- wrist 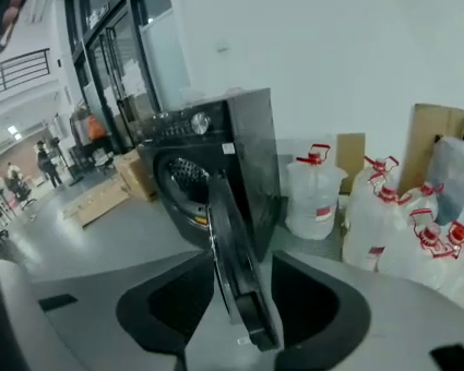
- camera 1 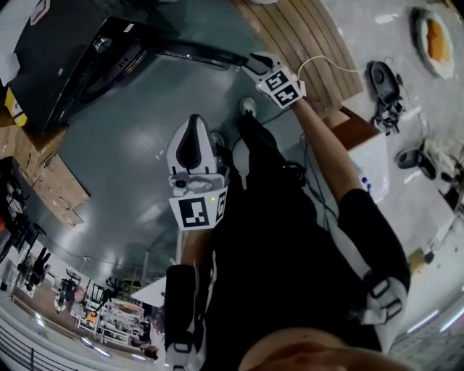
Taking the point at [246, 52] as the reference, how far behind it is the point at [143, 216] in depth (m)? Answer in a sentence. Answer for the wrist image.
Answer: The depth gap between the point at [246, 52] and the farther point at [143, 216] is 0.514 meters.
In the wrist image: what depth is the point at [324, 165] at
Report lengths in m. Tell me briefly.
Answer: The point at [324, 165] is at a depth of 0.691 meters.
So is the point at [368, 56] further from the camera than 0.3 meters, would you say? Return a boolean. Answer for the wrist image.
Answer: true
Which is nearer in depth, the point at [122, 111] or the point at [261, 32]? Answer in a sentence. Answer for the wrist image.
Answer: Between the point at [261, 32] and the point at [122, 111], the nearer to the camera turns out to be the point at [261, 32].
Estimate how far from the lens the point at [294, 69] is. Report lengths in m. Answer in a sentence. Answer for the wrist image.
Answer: The camera is separated from the point at [294, 69] by 0.850 meters.
